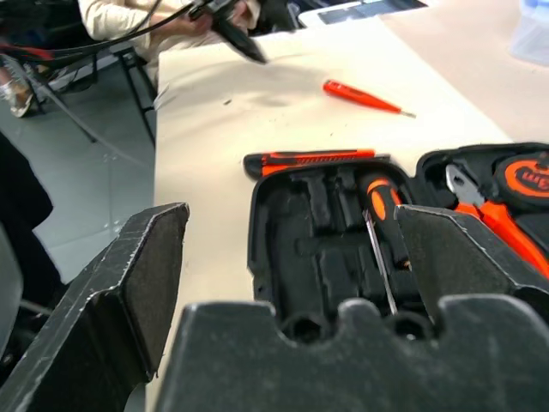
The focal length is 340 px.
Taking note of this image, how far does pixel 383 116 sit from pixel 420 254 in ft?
1.117

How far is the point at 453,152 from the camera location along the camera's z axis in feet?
1.005

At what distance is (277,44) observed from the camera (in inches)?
22.04

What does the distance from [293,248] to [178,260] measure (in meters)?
0.192

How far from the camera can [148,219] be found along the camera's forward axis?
0.076m

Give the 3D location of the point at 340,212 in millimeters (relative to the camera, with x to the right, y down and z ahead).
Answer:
(58, 6, 288)

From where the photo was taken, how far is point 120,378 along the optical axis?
0.199 ft

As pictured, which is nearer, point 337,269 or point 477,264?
point 477,264

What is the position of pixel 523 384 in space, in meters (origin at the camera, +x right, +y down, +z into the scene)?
(0.030, 0.022, 0.041)

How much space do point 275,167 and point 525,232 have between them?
209mm

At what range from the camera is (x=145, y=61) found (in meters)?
1.102

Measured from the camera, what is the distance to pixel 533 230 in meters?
0.248

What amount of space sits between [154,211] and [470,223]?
0.072 meters

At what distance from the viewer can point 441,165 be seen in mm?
307

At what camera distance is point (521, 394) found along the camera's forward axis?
4.0cm

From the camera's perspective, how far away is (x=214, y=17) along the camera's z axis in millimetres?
412

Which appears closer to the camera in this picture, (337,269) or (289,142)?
(337,269)

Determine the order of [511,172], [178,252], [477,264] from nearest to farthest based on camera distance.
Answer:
[477,264] → [178,252] → [511,172]

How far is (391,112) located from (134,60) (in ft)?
3.209

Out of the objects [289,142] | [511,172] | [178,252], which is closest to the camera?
[178,252]

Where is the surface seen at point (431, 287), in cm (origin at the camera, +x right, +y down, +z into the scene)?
(3.9, 2.1, 8.4)

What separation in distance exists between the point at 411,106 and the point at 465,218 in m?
0.370

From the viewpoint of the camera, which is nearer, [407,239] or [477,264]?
[477,264]
